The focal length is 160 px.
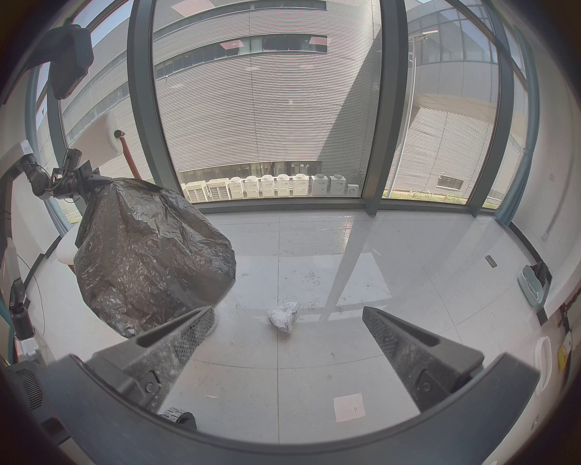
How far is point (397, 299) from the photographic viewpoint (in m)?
0.588

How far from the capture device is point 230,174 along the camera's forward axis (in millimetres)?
1021

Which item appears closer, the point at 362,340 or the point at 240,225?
the point at 362,340

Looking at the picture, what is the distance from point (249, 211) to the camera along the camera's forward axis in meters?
1.113

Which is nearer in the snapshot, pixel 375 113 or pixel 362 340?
pixel 362 340

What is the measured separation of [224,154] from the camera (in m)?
0.928

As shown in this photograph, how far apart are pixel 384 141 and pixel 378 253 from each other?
0.667 meters

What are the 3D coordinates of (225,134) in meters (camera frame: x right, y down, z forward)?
(-0.410, -0.635, 0.847)

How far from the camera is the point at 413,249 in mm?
809

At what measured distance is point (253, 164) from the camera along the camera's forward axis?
0.990m

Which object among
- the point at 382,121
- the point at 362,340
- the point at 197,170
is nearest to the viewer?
the point at 362,340

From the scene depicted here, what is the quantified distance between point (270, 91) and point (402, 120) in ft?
2.854

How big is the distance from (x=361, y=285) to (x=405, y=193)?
1.010 meters

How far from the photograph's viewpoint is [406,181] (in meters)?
1.067

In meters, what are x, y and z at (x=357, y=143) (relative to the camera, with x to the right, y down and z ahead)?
(0.453, -0.607, 0.910)

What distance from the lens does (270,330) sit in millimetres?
527

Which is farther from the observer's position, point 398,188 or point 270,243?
point 398,188

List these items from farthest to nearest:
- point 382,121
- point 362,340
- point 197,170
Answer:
1. point 197,170
2. point 382,121
3. point 362,340

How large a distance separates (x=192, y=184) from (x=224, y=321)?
1.000m

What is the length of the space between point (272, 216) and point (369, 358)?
3.074 feet

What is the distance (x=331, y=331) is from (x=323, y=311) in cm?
8.6

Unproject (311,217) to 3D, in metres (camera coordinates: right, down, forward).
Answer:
(0.144, -0.116, 1.055)

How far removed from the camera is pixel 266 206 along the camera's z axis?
43.08 inches
